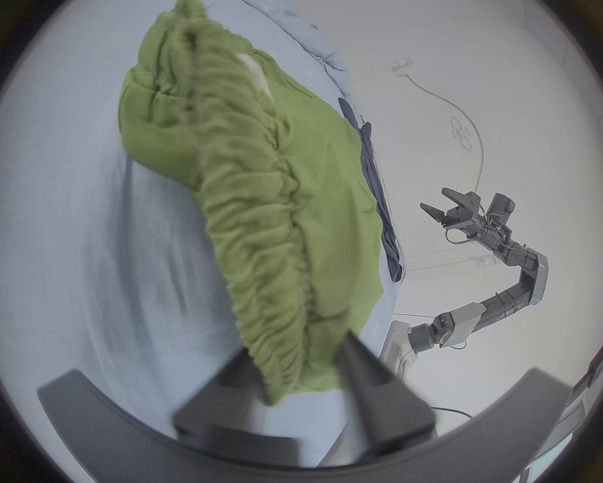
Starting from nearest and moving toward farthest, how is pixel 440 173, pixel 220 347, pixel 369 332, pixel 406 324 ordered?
pixel 220 347, pixel 369 332, pixel 406 324, pixel 440 173

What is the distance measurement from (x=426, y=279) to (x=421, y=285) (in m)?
0.05

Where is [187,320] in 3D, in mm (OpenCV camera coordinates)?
(-57, 39, 67)

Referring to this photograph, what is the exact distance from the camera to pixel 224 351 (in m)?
0.08

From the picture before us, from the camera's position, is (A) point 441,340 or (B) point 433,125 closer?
(A) point 441,340

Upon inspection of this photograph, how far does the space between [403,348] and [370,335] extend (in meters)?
0.23

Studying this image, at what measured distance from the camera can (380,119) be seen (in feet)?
2.76

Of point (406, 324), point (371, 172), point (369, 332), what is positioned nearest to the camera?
point (369, 332)

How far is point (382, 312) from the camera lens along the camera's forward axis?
13.95 inches

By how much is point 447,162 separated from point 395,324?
856mm

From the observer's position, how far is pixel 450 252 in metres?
0.66

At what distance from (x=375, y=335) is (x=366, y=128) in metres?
0.80

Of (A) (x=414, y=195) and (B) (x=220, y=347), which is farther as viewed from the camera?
(A) (x=414, y=195)

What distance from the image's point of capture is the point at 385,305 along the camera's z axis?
39.4cm

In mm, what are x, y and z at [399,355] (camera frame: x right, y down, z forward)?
(265, 309, 351)

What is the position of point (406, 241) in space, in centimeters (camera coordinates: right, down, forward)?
(57.0, -0.2, 80.4)

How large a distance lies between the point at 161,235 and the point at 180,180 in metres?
0.03

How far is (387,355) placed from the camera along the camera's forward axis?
33.1 cm

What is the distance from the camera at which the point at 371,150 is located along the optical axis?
2.134 feet

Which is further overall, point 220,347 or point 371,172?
point 371,172

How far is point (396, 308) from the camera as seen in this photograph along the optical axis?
541 millimetres

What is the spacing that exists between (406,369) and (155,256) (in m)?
0.56

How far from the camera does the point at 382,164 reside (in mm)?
860
